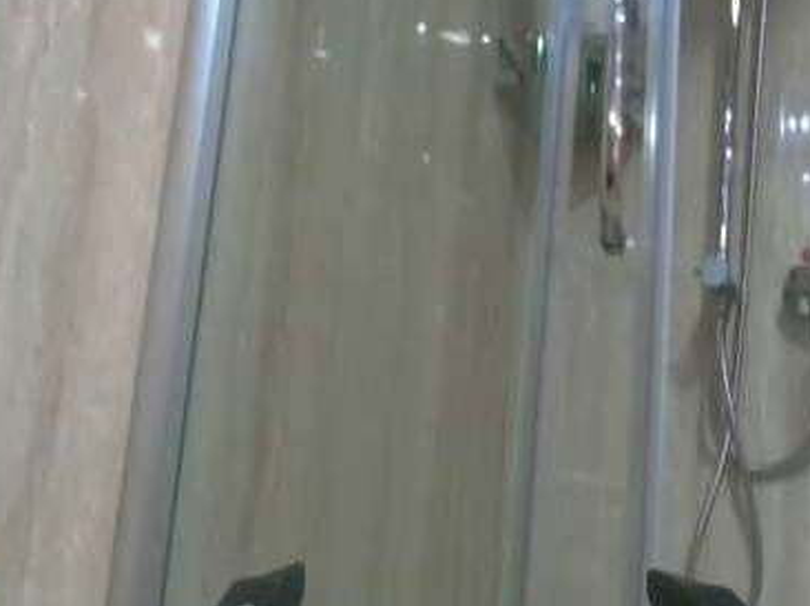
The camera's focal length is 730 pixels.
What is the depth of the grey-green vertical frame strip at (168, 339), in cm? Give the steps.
True size ~ 4.7 cm
Opposite edges: (141, 336), (194, 343)
Size in pixels = sqrt((194 - 141)**2 + (343 - 336)**2) = 53 px
Depth = focal length * true size / size in pixels = 730 * 4.7 / 53 = 64.7 cm
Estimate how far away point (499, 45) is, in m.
1.191
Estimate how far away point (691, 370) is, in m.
1.191
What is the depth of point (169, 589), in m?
0.658
